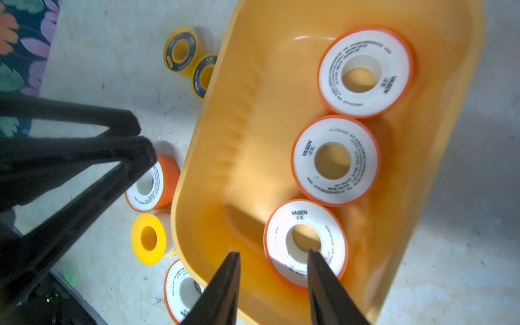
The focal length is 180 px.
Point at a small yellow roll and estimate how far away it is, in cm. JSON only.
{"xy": [185, 48], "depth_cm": 22.8}
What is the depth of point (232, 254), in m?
0.092
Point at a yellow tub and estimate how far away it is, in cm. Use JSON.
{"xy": [262, 100], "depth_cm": 19.3}
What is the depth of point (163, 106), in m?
0.257
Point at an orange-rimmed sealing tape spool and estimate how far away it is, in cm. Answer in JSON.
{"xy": [149, 195], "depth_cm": 21.8}
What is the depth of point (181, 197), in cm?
15.2
